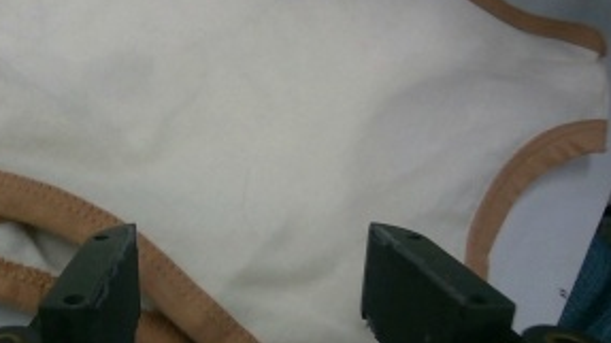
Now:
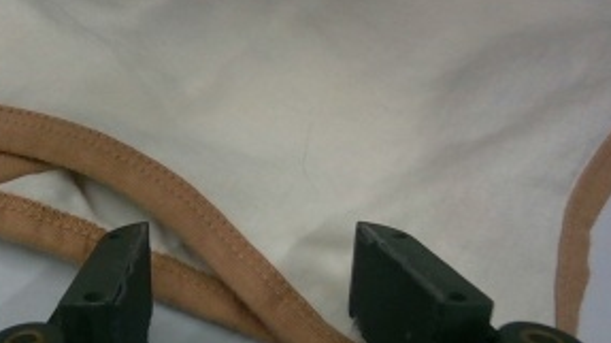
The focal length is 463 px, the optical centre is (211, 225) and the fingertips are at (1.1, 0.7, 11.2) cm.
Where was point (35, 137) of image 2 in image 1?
out of view
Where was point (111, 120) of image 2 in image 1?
[62, 173]
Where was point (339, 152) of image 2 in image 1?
[274, 196]
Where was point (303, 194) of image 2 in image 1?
[244, 237]
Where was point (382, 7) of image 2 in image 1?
[306, 60]
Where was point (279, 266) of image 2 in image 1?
[224, 305]
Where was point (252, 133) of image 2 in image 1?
[194, 181]
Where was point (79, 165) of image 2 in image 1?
[32, 217]
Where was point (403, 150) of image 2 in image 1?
[330, 191]
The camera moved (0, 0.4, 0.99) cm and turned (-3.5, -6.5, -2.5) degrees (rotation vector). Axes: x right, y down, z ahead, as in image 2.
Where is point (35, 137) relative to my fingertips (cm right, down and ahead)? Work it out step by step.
In image 1: out of view, so can't triangulate
Estimated depth ≈ 12.0 cm
Right of the camera = (x − centre x) × depth / focal length = (35 − 211) × 12.0 / 463 = -4.6 cm
Down from the camera = (y − centre y) × depth / focal length = (137 − 225) × 12.0 / 463 = -2.3 cm
From the fingertips = (right, down, depth) − fingertips = (-4.6, -2.3, 12.0) − (1.1, 0.7, 11.2) = (-5.7, -3.0, 0.8) cm
Between the fingers? no
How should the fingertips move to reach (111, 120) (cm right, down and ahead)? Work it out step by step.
In image 1: (62, 173)
Lens distortion: small
With the camera's turn undone = (62, 173) rotated by (3.5, 6.5, 2.5) degrees = (120, 141)
Disparity in y = 141 − 120 = 21 px
Pixels from centre = 141 − 225 = -84 px
Depth = (focal length × move down − pixels from centre × move ahead) / disparity = (463 × 0.4 − (-84) × 0.99) / 21 = (185.2 − (-83.16)) / 21 = 268.36 / 21 = 12.8 cm
Right of the camera = (x − centre x) × depth / focal length = (111 − 211) × 12.8 / 463 = -2.8 cm
Down from the camera = (y − centre y) × depth / focal length = (120 − 225) × 12.8 / 463 = -2.9 cm
From the fingertips = (right, down, depth) − fingertips = (-2.8, -2.9, 12.8) − (1.1, 0.7, 11.2) = (-3.9, -3.6, 1.6) cm
Between the fingers? no
